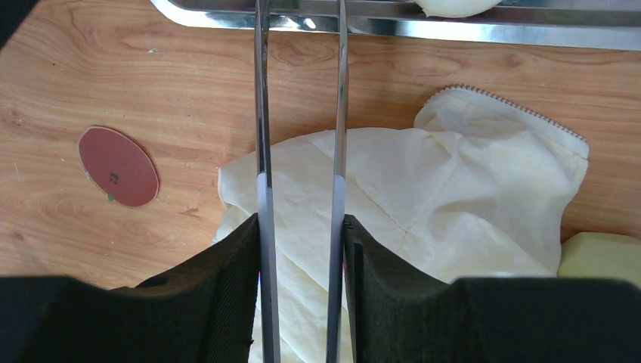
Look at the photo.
> Which direction of camera yaw, left or right, would take the rectangular steel tray at 562,23 farther from the middle of the image?
Left
> Turning the picture 90 degrees clockwise into portrait, which half would hold the cloth at 463,181, the top or bottom?
Bottom
